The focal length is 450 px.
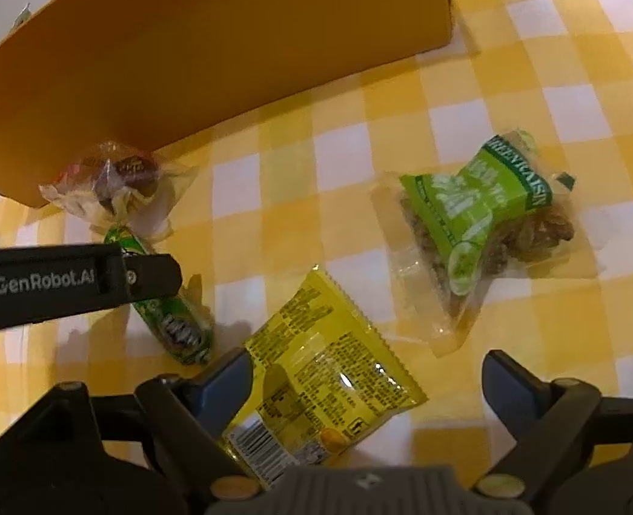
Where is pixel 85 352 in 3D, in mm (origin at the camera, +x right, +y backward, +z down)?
(-128, -224, 51)

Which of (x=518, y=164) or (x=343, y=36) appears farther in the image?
(x=343, y=36)

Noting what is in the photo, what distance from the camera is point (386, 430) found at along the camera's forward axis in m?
0.166

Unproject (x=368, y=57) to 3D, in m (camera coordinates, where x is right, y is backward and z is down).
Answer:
(0.024, -0.207, -0.098)

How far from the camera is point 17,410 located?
231 mm

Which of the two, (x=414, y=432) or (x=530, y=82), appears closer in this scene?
(x=414, y=432)

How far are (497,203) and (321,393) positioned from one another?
0.306 ft

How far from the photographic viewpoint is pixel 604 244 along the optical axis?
0.156 meters

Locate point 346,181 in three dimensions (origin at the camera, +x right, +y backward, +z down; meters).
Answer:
(0.013, -0.200, -0.034)

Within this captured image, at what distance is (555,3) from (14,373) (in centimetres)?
38.9

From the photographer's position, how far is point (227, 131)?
23.1 centimetres

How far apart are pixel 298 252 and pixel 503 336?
3.64 inches

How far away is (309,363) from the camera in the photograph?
0.563 ft

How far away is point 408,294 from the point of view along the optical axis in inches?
6.96

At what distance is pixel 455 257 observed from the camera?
0.142 metres

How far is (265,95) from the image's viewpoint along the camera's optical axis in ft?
0.729

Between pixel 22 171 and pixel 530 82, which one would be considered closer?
pixel 530 82

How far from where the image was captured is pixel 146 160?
218 millimetres

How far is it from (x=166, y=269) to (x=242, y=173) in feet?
0.227

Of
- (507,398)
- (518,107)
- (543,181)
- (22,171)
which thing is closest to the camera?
(507,398)

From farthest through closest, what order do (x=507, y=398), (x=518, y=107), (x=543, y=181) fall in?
(x=518, y=107) > (x=543, y=181) > (x=507, y=398)

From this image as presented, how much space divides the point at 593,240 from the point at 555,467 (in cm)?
13.1

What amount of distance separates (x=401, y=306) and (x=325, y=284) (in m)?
0.032
